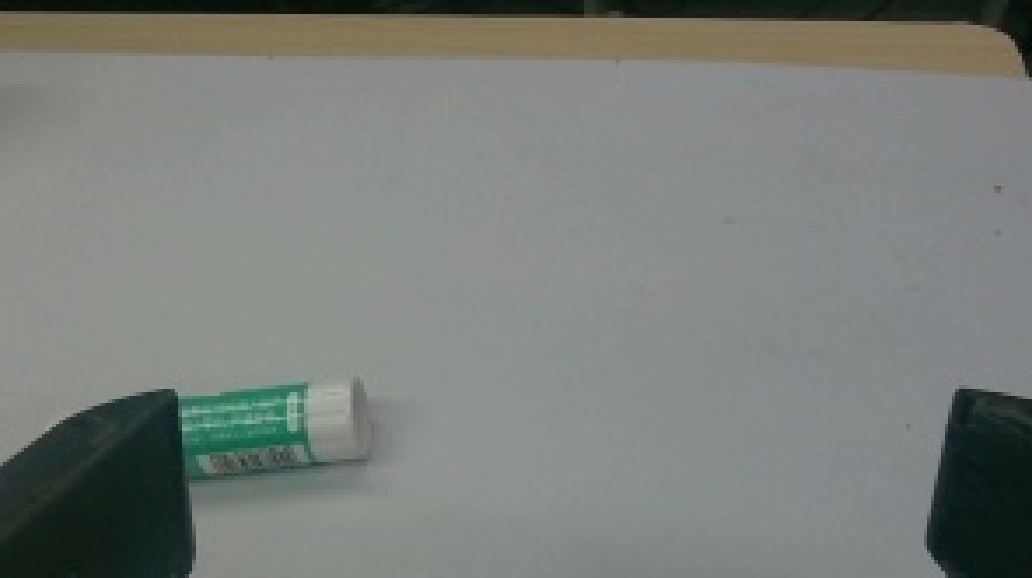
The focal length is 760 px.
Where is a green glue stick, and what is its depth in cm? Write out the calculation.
Location: (257, 429)
Endpoints: (270, 389), (279, 466)
Apparent size = sqrt((279 - 270)^2 + (466 - 389)^2) = 78 px
Actual size ≈ 2.3 cm
Distance = focal length * actual size / apparent size = 760 * 2.3 / 78 = 22.4 cm
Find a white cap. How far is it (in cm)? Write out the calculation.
Location: (341, 429)
Endpoints: (334, 384), (342, 460)
Apparent size = sqrt((342 - 334)^2 + (460 - 384)^2) = 76 px
Actual size ≈ 2.3 cm
Distance = focal length * actual size / apparent size = 760 * 2.3 / 76 = 23.0 cm
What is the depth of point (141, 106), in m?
0.413
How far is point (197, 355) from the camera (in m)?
0.278
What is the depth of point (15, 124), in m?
0.418
